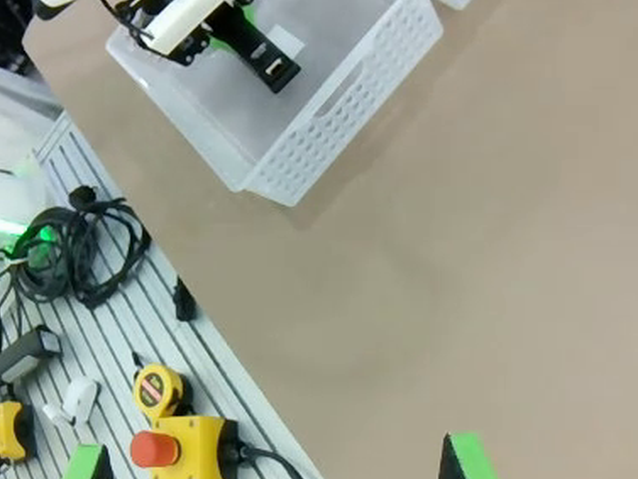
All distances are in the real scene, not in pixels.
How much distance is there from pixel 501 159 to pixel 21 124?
1.854 metres

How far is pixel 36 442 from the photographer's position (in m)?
0.787

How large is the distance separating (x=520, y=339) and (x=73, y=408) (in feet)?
1.903

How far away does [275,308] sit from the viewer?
48.6cm

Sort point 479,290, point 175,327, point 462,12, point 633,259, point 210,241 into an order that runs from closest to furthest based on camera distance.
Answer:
point 633,259 → point 479,290 → point 462,12 → point 210,241 → point 175,327

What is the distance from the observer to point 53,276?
0.843 metres

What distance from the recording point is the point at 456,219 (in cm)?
42.8

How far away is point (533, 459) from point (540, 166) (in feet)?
0.637

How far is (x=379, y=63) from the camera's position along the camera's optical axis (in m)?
0.447

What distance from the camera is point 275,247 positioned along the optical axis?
1.652ft

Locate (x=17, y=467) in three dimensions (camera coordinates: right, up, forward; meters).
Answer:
(-0.444, -0.337, 0.793)

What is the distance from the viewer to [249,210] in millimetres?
528

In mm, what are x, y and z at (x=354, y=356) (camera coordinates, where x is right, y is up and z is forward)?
(26, -84, 438)

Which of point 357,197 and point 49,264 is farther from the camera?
point 49,264

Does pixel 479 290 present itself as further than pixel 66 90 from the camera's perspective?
No

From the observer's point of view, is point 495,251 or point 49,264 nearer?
point 495,251

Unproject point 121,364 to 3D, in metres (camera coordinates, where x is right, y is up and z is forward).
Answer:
(-0.252, -0.159, 0.748)

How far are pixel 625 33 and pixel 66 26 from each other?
0.746 metres

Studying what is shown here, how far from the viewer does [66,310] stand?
834 millimetres

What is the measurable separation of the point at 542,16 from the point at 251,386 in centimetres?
46.0

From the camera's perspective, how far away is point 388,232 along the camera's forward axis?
1.487 ft

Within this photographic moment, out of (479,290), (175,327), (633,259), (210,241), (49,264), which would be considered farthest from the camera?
(49,264)

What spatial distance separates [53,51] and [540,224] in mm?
732
